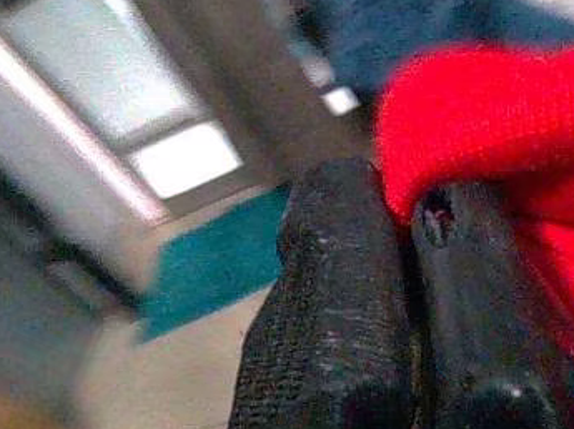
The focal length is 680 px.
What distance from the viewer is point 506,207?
0.246 ft

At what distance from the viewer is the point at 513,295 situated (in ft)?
0.206

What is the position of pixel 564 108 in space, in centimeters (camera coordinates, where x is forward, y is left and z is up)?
(7.0, -3.0, 1.1)

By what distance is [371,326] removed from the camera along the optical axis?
0.063m

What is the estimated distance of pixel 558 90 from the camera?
71 mm

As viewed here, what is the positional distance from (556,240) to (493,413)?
0.032 m

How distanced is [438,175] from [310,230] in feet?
0.053

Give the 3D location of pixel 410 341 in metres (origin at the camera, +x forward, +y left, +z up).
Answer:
(0.064, -0.012, -0.012)

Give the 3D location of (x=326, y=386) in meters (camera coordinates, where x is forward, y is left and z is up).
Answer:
(0.058, -0.003, -0.014)

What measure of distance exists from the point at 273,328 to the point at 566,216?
3.9 centimetres

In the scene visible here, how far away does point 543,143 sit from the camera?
7.2cm

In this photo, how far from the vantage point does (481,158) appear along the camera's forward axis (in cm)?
7.4

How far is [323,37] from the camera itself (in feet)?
2.070

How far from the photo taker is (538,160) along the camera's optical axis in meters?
0.073

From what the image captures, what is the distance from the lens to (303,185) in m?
0.084

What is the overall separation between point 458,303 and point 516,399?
1.0cm
